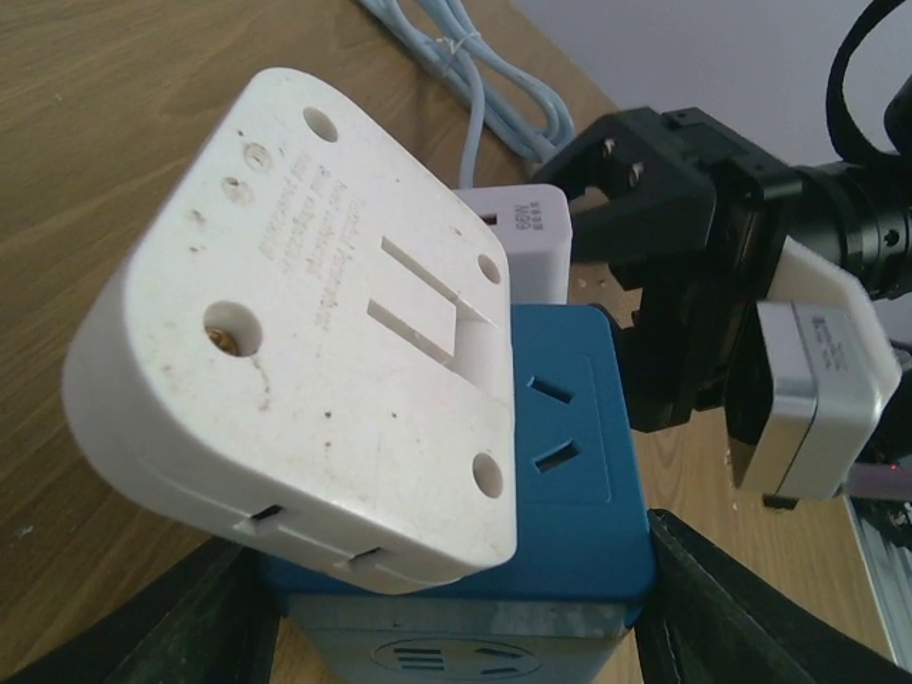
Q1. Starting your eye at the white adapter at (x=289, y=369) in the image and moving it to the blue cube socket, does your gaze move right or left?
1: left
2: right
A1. 2: right

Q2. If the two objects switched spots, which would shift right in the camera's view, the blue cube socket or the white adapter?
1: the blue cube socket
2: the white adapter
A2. 2: the white adapter

